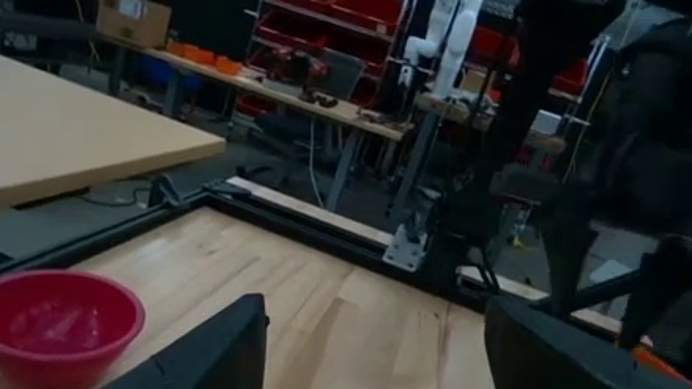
[request] Tell me how far into the scene the point at 111,32 sits, measured from the camera. No need to be exact. Reply in plain English.
[reply] The camera sees the point at 111,32 at a depth of 3.2 meters.
[request] Could you figure out which of the point at 330,180 and the point at 18,115 is farther away? Reply in plain English.
[reply] Of the point at 330,180 and the point at 18,115, the more remote from the camera is the point at 330,180.
[request] Tell me which of the point at 308,101 and the point at 513,169 is more distant from the lens. Reply in plain English.
[reply] Seen from the camera, of the point at 308,101 and the point at 513,169 the further one is the point at 308,101.
[request] The point at 18,115 is how far from the point at 111,32? No need to be exact. Reply in plain English.
[reply] The straight-line distance between the point at 111,32 and the point at 18,115 is 2.8 meters.
[request] Give the 3D distance separating the point at 308,101 and the point at 174,88. No need to be exact. Reply in plain English.
[reply] The straight-line distance between the point at 308,101 and the point at 174,88 is 1.0 meters.
